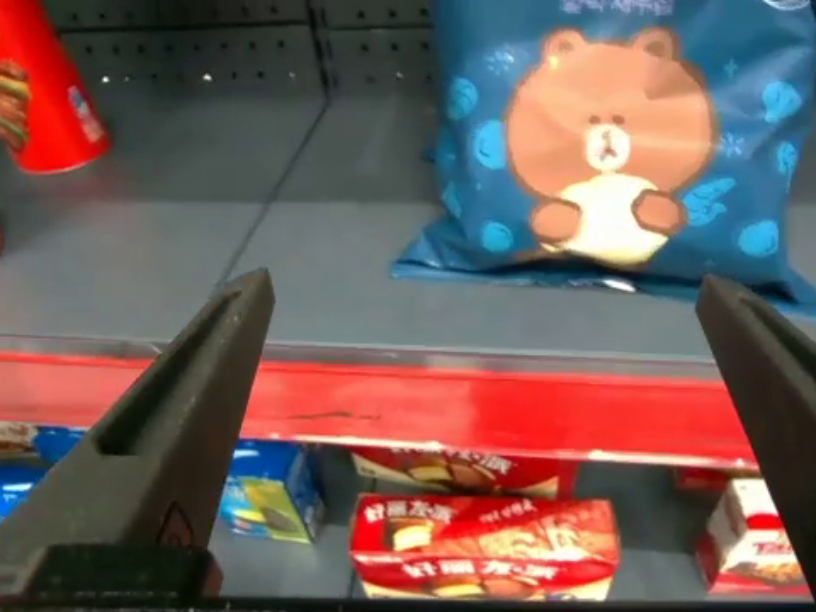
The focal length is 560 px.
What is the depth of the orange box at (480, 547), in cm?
51.0
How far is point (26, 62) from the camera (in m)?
0.365
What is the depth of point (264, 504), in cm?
57.9
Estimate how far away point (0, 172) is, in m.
0.410
